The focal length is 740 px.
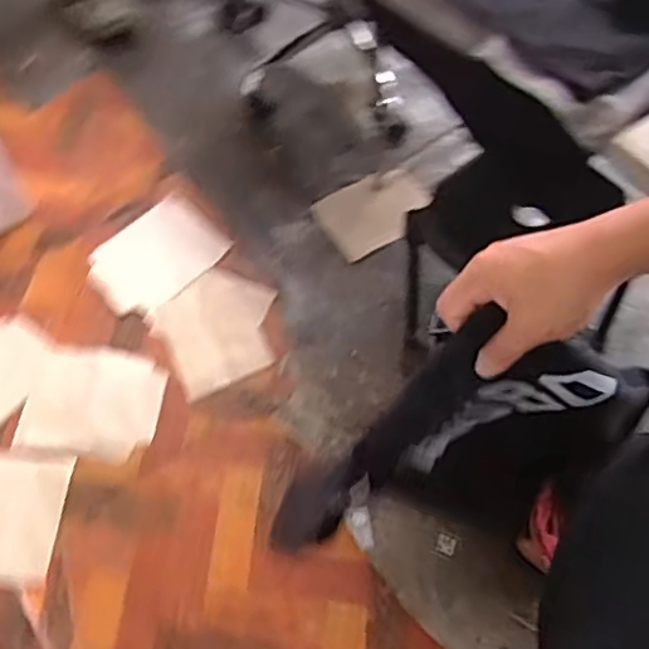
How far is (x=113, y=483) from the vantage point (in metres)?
1.51

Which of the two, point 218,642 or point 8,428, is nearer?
point 218,642

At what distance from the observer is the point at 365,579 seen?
141.1 cm

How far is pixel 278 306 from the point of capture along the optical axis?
1.70 metres

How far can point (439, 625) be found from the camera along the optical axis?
1.37m

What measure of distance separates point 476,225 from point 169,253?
0.81 meters

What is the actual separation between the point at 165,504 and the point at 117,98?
1065 mm

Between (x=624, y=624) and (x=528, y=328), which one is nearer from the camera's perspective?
(x=624, y=624)

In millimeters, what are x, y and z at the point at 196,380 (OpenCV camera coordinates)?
(-272, 115, 1610)

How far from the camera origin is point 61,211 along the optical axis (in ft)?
5.97

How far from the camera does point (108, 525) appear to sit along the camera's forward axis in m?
1.47

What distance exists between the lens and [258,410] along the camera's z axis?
1.61 meters

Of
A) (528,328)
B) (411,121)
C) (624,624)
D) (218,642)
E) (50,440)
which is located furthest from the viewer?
(411,121)

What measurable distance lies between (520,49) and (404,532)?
3.081ft

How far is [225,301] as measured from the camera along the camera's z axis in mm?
1688

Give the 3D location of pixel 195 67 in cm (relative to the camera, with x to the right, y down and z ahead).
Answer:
(-37.1, -74.4, 210.1)

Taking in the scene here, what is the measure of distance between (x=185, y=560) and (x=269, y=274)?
64.0 centimetres

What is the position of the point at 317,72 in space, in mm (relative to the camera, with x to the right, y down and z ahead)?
(-19, -707, 2029)

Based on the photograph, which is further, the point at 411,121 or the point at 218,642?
the point at 411,121

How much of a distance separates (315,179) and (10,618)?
1.14 m

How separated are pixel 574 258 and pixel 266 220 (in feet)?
4.61

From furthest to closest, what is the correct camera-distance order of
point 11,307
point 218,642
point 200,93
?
1. point 200,93
2. point 11,307
3. point 218,642

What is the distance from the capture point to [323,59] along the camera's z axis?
200.8 centimetres
